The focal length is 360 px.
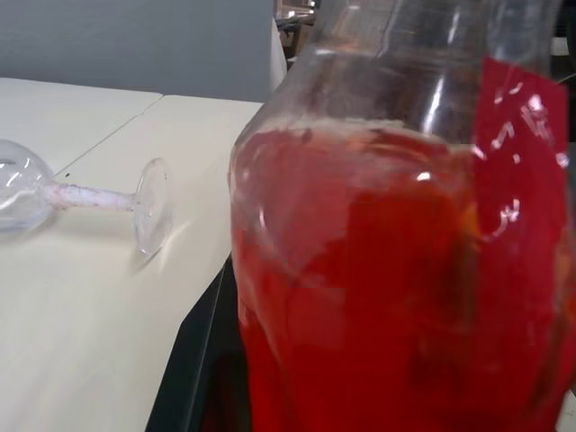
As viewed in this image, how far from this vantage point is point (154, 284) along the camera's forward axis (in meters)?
0.23

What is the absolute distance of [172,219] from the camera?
279 millimetres

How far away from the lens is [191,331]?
6.4 cm

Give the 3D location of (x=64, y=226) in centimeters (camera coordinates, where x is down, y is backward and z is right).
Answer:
(0.6, -26.5, -16.9)

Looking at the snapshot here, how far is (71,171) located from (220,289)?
33.4 cm

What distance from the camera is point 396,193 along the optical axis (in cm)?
14.3

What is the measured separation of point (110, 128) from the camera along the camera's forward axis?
0.43 m

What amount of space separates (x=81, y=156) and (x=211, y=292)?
370 mm

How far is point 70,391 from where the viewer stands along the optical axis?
0.17 meters

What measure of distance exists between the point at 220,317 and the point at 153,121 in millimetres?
464

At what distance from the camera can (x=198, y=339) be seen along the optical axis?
62mm

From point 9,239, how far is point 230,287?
0.26m

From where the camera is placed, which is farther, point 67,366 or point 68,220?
point 68,220

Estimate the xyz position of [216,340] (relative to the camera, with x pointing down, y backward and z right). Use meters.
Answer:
(0.021, -0.062, -0.012)

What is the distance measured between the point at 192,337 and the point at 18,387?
16.3 cm

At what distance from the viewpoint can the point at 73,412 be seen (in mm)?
159

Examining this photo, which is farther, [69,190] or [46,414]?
[69,190]

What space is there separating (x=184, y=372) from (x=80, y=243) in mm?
235

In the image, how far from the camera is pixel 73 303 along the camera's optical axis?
8.31 inches

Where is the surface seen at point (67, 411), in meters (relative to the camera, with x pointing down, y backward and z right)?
(0.089, -0.159, -0.100)

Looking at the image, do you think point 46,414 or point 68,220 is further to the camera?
point 68,220
